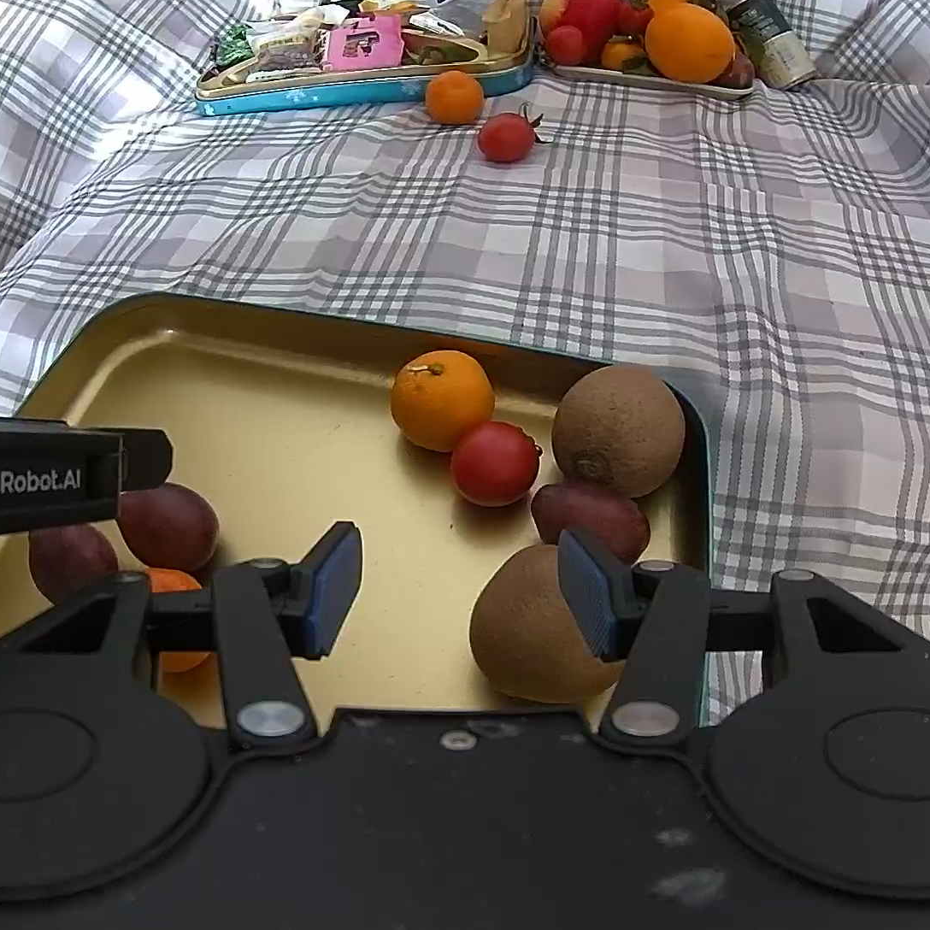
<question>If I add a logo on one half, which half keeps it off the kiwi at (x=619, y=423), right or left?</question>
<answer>Left</answer>
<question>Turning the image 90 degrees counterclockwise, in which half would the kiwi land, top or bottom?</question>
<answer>Top</answer>
